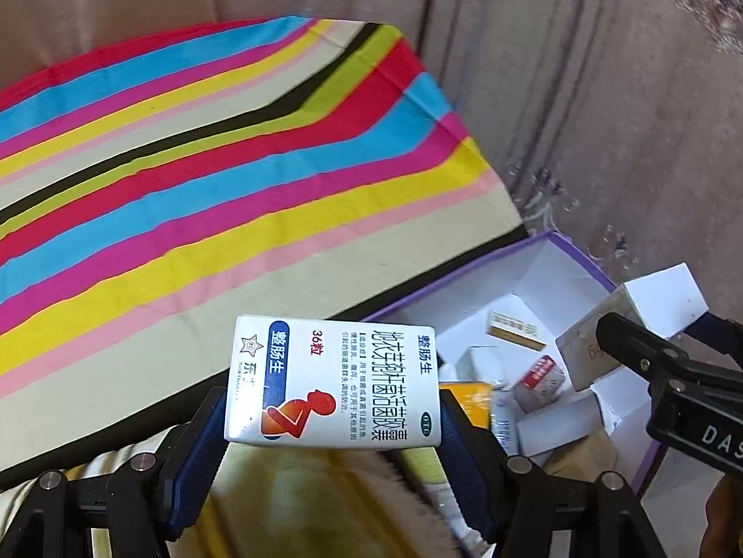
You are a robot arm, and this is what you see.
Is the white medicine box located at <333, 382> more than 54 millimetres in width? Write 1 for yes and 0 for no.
0
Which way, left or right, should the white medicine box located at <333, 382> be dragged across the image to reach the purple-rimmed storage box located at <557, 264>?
right
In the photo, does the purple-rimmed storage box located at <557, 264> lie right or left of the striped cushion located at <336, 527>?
right
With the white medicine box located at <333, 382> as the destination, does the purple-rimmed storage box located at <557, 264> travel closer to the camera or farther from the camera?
closer
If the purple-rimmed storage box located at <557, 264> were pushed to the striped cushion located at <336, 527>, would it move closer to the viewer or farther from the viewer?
closer
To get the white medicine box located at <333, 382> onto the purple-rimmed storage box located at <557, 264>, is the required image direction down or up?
up
